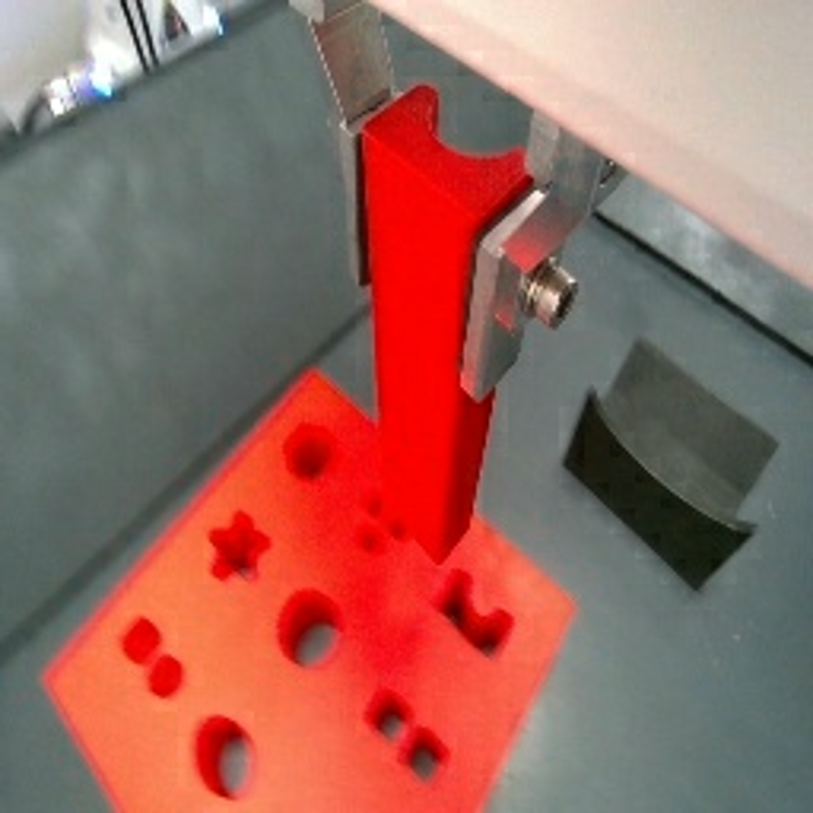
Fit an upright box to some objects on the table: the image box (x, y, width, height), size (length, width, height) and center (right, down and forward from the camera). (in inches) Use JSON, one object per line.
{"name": "black curved plastic part", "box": [565, 343, 210, 245], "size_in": [4.6, 4.3, 2.5], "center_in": [8.1, 0.9, 15.1]}

